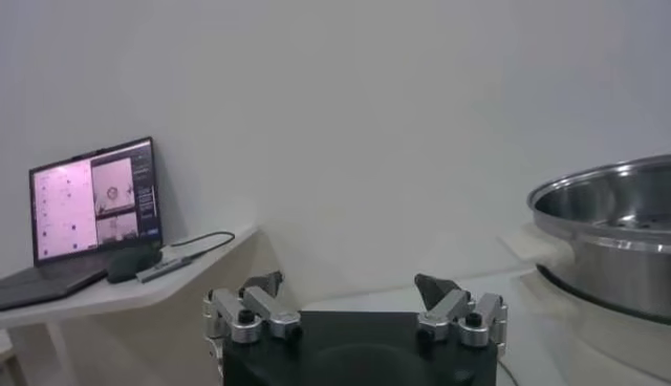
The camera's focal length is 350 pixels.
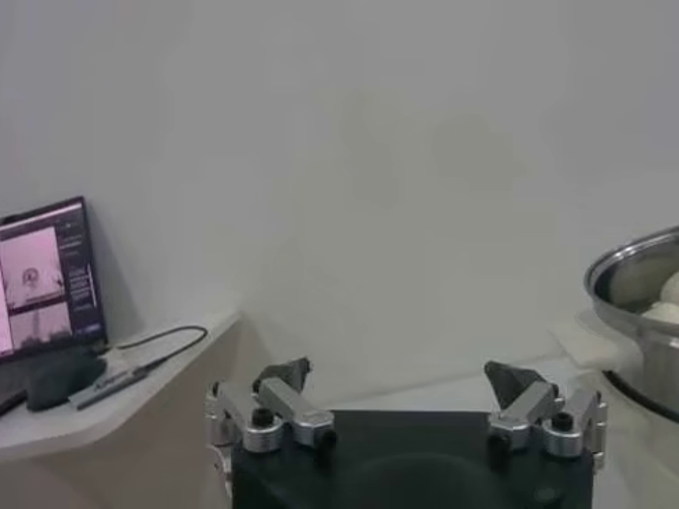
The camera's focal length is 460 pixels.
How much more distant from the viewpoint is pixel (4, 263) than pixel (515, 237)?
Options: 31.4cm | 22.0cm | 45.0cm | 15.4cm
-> 15.4cm
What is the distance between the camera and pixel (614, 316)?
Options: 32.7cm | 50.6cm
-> 32.7cm
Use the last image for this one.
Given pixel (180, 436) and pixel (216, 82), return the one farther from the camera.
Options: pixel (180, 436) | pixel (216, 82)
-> pixel (180, 436)
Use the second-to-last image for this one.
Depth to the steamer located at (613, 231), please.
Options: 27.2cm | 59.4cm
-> 27.2cm
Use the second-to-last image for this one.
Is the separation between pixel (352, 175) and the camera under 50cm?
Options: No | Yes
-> No
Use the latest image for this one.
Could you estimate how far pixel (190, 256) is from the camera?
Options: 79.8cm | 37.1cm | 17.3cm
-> 79.8cm
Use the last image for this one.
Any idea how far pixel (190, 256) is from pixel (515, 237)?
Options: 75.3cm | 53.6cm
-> 53.6cm
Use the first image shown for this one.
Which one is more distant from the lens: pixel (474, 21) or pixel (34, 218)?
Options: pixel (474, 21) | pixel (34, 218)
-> pixel (34, 218)
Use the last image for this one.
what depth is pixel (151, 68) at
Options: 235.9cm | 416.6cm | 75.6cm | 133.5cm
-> 75.6cm
